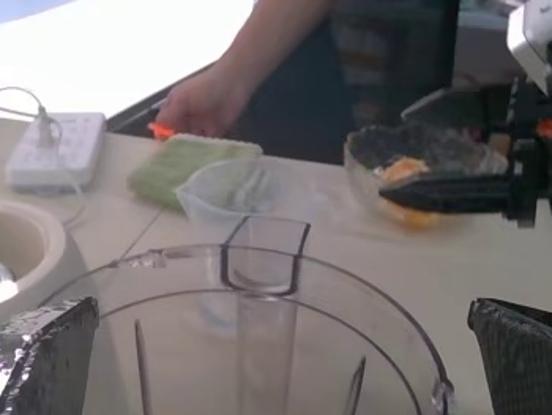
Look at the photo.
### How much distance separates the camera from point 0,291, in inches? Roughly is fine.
10 inches.

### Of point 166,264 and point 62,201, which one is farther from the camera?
Point 62,201.

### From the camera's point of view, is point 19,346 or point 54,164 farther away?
Point 54,164.

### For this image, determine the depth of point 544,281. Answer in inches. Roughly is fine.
22 inches.

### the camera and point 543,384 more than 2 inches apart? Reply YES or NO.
YES.

